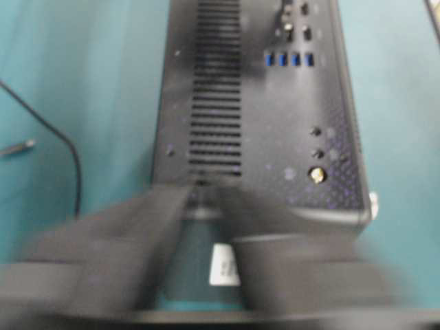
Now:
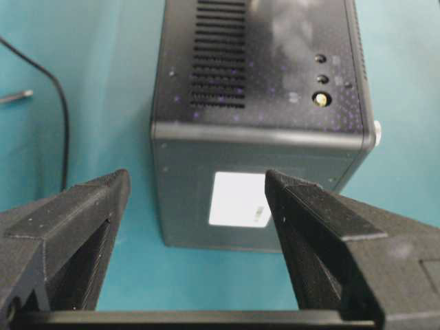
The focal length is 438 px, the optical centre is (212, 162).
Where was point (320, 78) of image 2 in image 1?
[315, 152]
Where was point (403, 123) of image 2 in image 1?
[402, 165]
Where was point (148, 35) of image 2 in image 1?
[148, 80]
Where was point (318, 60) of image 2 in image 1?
[313, 133]
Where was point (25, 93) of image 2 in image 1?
[27, 143]
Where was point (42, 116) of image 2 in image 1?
[44, 166]
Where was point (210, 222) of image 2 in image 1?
[211, 282]
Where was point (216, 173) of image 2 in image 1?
[215, 245]
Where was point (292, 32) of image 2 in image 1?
[287, 104]
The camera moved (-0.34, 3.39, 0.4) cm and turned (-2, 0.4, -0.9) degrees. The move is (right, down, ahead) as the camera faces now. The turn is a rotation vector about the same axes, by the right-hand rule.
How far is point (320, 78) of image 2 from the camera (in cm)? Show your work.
Match in image 1: (315, 152)
Lens distortion: small
Corrected for the turn = (315, 152) rotated by (2, -0.4, 0.9) degrees = (312, 138)
Parallax in y = 138 - 78 = 60 px
Pixels from centre = 138 - 162 = -24 px
Depth = (focal length * move down - pixels from centre * move ahead) / parallax = (438 * 3.39 - (-24) * 0.4) / 60 = (1484.82 - (-9.6)) / 60 = 1494.42 / 60 = 24.9 cm
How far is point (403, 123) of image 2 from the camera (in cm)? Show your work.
Match in image 1: (402, 165)
Lens distortion: small
Corrected for the turn = (402, 165) rotated by (2, -0.4, 0.9) degrees = (398, 153)
Parallax in y = 153 - 123 = 30 px
Pixels from centre = 153 - 162 = -9 px
Depth = (focal length * move down - pixels from centre * move ahead) / parallax = (438 * 3.39 - (-9) * 0.4) / 30 = (1484.82 - (-3.6)) / 30 = 1488.42 / 30 = 49.6 cm
